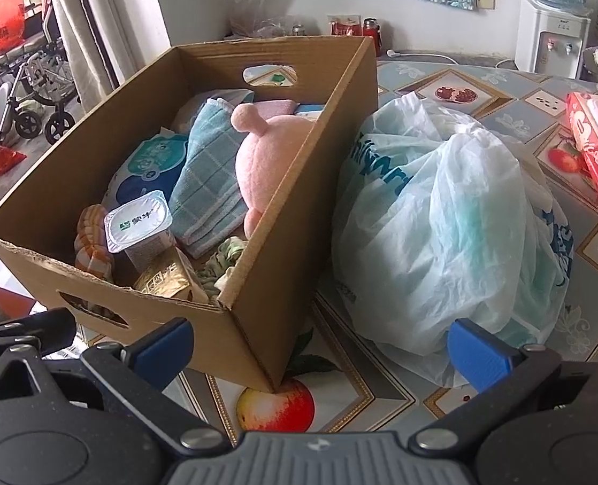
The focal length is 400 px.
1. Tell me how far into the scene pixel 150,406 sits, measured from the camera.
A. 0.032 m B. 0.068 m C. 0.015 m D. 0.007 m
B. 0.068 m
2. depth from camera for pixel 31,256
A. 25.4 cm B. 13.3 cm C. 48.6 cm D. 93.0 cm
A. 25.4 cm
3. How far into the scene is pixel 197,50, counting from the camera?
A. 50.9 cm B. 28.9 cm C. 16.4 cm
A. 50.9 cm
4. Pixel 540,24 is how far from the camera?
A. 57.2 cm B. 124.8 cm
B. 124.8 cm
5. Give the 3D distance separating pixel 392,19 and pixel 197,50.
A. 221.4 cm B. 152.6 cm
B. 152.6 cm
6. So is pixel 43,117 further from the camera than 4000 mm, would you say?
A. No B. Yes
A. No
